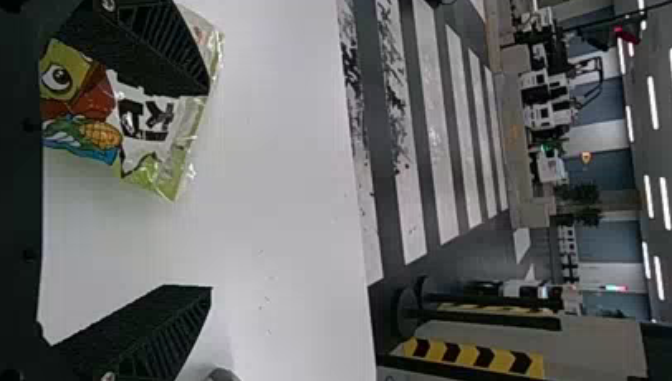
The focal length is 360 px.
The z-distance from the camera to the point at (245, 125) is 0.41 m.
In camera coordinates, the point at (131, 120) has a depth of 0.26 m.
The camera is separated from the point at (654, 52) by 7.07 m.
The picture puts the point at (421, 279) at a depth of 2.61 m.
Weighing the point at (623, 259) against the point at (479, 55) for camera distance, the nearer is the point at (479, 55).
